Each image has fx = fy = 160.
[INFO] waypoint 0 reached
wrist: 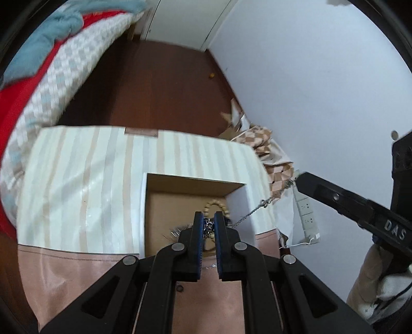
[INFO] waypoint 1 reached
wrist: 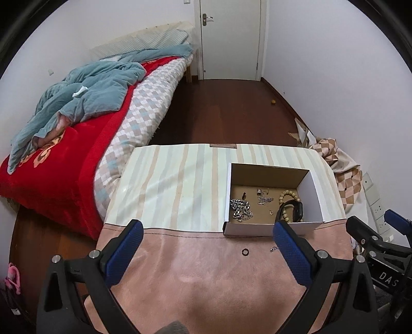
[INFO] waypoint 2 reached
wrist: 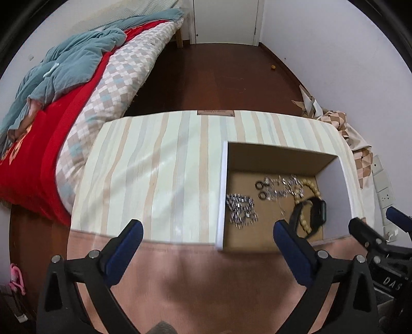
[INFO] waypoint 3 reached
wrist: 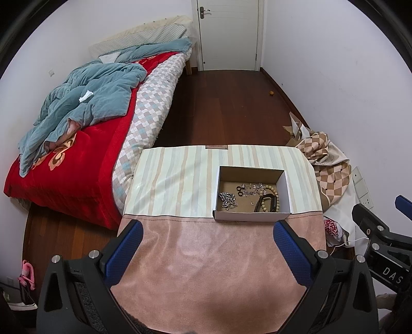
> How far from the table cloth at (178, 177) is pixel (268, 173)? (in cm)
25 centimetres
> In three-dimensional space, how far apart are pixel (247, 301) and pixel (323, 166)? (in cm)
80 centimetres
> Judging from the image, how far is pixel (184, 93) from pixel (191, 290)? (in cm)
174 centimetres
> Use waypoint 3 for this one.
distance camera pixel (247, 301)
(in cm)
27 centimetres
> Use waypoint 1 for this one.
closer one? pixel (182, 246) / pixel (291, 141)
Pixel (182, 246)
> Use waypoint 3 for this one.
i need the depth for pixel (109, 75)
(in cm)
70 centimetres
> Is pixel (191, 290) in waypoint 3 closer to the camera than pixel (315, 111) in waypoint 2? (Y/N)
Y
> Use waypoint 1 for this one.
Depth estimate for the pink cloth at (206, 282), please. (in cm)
22 centimetres
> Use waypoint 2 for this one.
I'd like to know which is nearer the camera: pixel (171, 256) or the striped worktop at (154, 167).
Pixel (171, 256)
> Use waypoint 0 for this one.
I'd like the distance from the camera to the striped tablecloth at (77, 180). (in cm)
20 centimetres
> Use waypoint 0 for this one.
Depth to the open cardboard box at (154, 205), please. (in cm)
26 centimetres
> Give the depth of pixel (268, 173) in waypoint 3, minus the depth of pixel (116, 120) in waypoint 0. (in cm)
-38 centimetres
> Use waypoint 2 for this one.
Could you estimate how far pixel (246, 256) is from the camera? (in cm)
18 centimetres
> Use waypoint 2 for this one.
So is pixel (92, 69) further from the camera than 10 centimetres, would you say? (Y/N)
Y
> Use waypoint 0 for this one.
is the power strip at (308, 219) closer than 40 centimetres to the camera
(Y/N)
N
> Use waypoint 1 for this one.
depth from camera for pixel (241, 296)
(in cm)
20 centimetres
